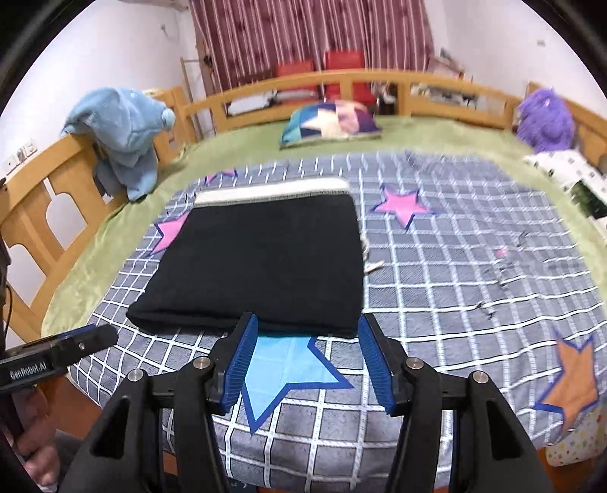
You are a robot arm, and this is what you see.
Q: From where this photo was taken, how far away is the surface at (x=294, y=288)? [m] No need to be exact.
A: 0.26 meters.
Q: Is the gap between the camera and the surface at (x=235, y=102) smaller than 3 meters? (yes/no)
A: Yes.
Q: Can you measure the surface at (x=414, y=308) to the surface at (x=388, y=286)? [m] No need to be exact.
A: 0.05 meters.
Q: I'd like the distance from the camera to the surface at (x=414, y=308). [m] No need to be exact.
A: 0.26 meters.
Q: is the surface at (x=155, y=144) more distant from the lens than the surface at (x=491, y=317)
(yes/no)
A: Yes.
